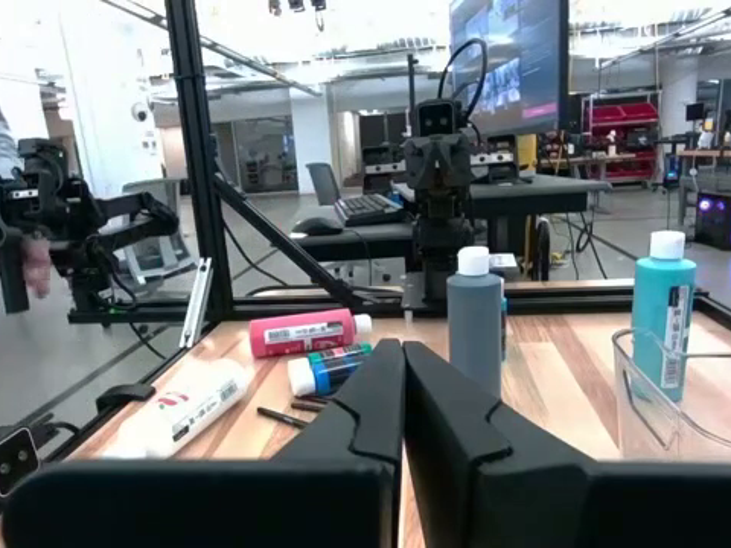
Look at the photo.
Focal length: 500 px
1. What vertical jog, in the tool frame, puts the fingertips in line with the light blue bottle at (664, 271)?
down by 3.9 inches
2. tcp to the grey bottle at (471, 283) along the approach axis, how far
12.5 inches
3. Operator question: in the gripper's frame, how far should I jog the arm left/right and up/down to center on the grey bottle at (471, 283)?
right by 3.7 inches, down by 4.2 inches
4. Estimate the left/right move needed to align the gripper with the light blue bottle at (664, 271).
right by 10.7 inches
